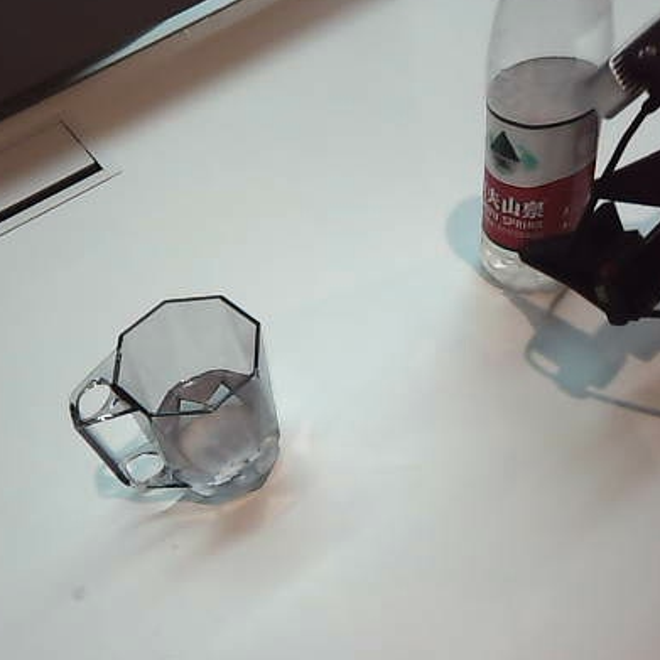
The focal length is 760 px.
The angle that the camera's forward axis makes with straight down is 40 deg.
